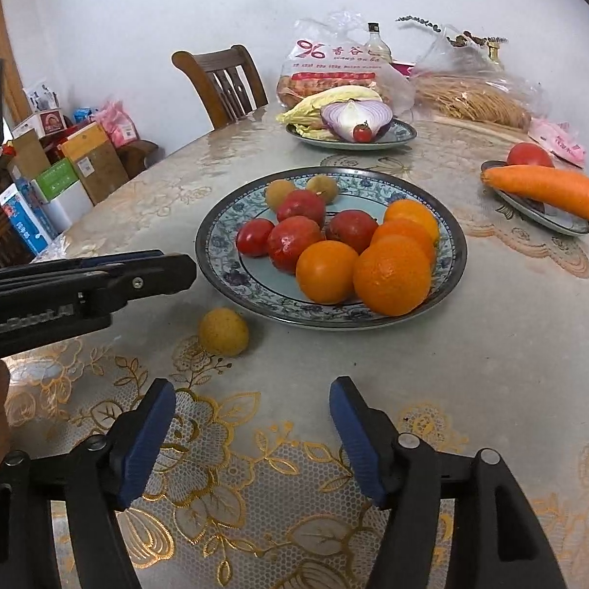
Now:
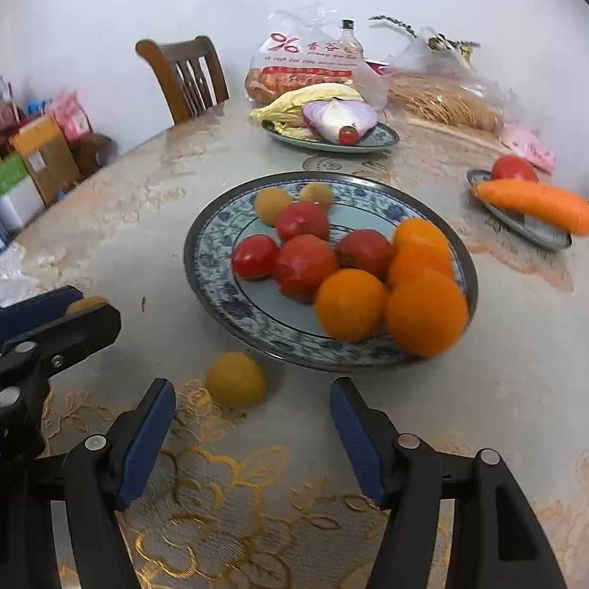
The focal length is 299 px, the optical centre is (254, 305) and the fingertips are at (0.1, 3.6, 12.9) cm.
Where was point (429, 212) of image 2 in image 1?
[429, 198]
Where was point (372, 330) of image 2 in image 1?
[344, 293]
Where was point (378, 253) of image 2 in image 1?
[361, 229]
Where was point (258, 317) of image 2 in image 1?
[253, 285]
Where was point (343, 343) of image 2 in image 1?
[322, 307]
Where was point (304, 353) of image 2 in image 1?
[284, 312]
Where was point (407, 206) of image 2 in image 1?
[409, 193]
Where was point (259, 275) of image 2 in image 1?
[259, 253]
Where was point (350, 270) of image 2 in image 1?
[327, 242]
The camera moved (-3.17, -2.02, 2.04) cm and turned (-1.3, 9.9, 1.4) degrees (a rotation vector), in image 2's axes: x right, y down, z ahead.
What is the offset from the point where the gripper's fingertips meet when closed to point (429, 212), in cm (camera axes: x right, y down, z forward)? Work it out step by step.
Match in image 1: (429, 198)
Lens distortion: large, but it mostly cancels out here
With the camera's turn undone = (429, 198) rotated by (1.3, -9.9, -1.4) degrees = (364, 196)
Parallax in x = 364 - 429 = -65 px
Pixels from centre = 364 - 254 = 110 px
Depth = (focal length × move right - pixels from centre × move ahead) / parallax = (299 × (-3.17) - 110 × 2.04) / (-65) = (-947.83 - 224.4) / (-65) = -1172.23 / (-65) = 18.0 cm
Right of the camera ≈ 12.5 cm
Down from the camera ≈ -6.7 cm
Offset = (right, down, depth) - fingertips = (12.5, -6.7, 18.0) - (0.1, 3.6, 12.9) = (12.4, -10.3, 5.1) cm
Is that point where the fingertips would close? no
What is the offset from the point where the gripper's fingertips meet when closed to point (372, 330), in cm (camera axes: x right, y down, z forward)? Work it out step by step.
Match in image 1: (344, 293)
Lens distortion: small
With the camera's turn undone = (344, 293) rotated by (1.3, -9.9, -1.4) degrees = (290, 285)
Parallax in x = 290 - 372 = -82 px
Pixels from centre = 290 - 254 = 36 px
Depth = (focal length × move right - pixels from centre × move ahead) / parallax = (299 × (-3.17) - 36 × 2.04) / (-82) = (-947.83 - 73.44) / (-82) = -1021.27 / (-82) = 12.5 cm
Right of the camera ≈ 5.2 cm
Down from the camera ≈ 1.1 cm
Offset = (right, down, depth) - fingertips = (5.2, 1.1, 12.5) - (0.1, 3.6, 12.9) = (5.1, -2.5, -0.4) cm
Is that point where the fingertips would close? no
